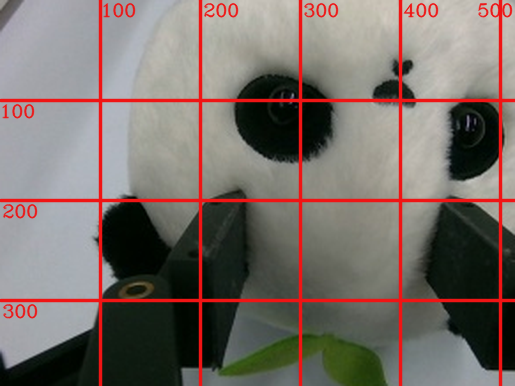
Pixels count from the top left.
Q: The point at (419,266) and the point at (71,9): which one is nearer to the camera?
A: The point at (419,266)
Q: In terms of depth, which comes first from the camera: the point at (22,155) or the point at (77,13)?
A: The point at (22,155)
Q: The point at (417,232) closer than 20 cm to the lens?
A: Yes
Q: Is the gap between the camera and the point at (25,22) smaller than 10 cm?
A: No
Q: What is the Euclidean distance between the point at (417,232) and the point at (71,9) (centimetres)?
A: 27 cm
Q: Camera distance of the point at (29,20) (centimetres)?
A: 26 cm
